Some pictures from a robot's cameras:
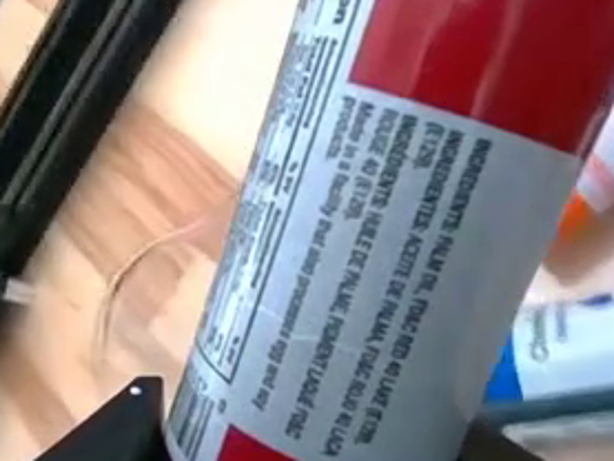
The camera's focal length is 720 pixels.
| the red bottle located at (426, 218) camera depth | 71 millimetres |
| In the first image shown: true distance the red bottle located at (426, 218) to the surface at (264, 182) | 18 millimetres |
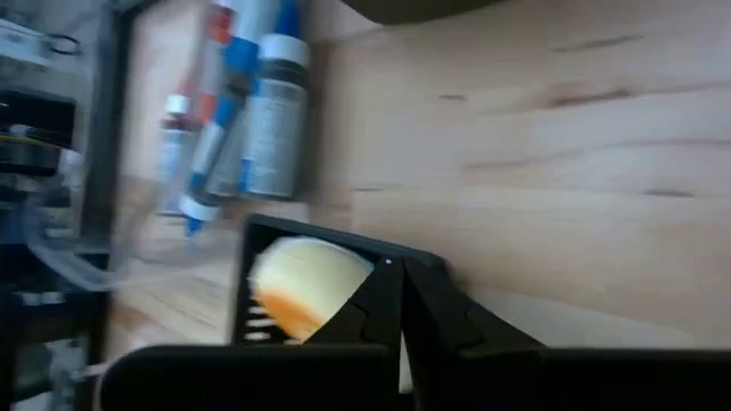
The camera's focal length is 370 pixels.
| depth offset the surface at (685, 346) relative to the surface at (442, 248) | -56 millimetres |
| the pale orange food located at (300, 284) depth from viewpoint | 137 millimetres |
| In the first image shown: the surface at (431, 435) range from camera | 77 millimetres |
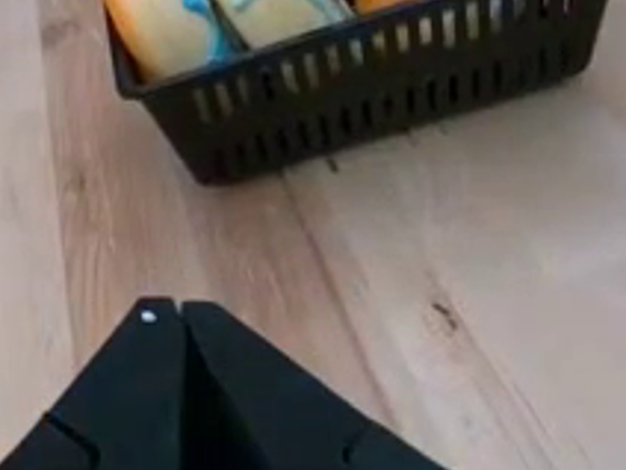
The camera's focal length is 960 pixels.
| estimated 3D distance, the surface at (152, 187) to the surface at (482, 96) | 112 millimetres |
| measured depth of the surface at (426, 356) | 259 millimetres |
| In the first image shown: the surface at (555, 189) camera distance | 75 millimetres |
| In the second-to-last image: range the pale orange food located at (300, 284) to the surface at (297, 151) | 102 millimetres |
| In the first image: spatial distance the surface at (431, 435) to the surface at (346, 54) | 40 millimetres |
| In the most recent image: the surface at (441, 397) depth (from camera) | 249 millimetres |
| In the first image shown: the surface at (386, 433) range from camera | 75 millimetres |
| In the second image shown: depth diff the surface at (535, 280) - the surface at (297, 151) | -69 millimetres |
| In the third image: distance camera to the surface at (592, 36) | 315 millimetres |
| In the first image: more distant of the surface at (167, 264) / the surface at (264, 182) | the surface at (167, 264) |
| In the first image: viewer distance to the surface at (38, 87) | 395 millimetres |
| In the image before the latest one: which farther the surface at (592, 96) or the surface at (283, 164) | the surface at (283, 164) |
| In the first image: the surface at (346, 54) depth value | 71 millimetres |
